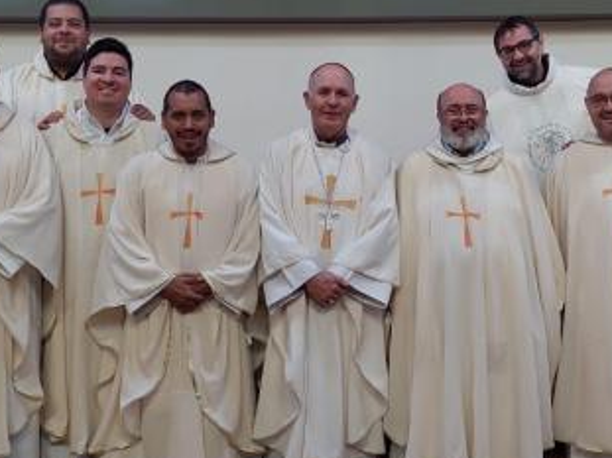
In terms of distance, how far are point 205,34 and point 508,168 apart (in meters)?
5.54

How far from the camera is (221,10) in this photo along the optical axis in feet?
28.4

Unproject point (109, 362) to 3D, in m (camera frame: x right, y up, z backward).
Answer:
(-0.80, -0.54, -4.00)

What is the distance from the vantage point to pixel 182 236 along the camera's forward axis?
3.95m

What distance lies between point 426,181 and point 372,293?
1.77ft

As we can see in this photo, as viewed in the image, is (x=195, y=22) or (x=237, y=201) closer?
(x=237, y=201)

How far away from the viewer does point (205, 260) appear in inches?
156

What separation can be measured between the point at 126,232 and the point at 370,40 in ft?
18.2

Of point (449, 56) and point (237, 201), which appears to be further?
point (449, 56)

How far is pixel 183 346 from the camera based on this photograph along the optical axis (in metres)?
3.91

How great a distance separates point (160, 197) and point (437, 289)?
3.88 feet

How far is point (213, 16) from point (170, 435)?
18.1 feet

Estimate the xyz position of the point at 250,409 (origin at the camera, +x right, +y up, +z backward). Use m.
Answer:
(-0.22, -0.73, -3.96)

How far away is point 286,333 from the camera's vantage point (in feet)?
12.8

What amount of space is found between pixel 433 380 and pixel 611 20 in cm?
597

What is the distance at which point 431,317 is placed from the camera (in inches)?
154

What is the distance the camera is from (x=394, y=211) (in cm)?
391

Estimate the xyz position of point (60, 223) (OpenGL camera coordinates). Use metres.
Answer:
(-1.02, 0.03, -4.05)

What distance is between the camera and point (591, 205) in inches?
156

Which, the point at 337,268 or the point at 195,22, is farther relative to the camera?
the point at 195,22

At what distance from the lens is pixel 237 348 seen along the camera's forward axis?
155 inches
